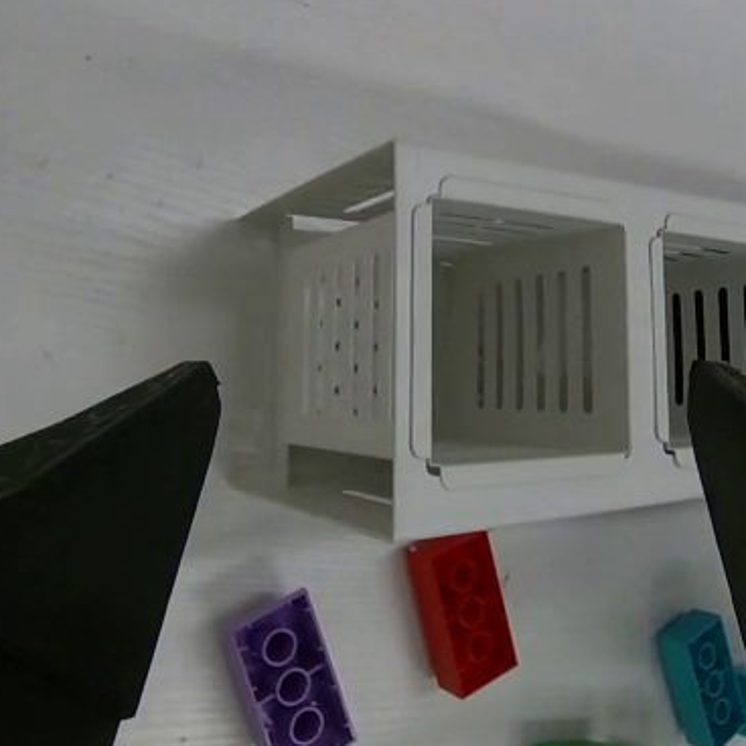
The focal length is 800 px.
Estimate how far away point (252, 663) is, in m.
0.29
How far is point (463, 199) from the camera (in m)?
0.22
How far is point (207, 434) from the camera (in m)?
0.15
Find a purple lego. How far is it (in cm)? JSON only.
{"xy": [290, 694], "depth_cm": 29.3}
